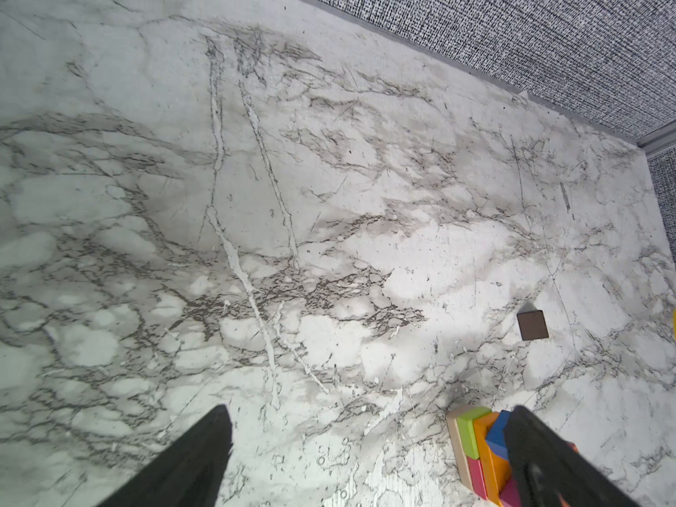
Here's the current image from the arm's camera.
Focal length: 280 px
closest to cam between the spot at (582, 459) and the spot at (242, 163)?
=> spot at (582, 459)
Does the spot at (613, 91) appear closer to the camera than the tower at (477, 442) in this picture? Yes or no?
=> No.
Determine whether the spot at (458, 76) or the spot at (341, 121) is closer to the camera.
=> spot at (341, 121)
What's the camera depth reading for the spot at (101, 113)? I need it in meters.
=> 0.235
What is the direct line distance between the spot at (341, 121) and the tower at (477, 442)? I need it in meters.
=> 0.311
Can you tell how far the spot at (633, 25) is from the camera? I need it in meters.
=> 0.353
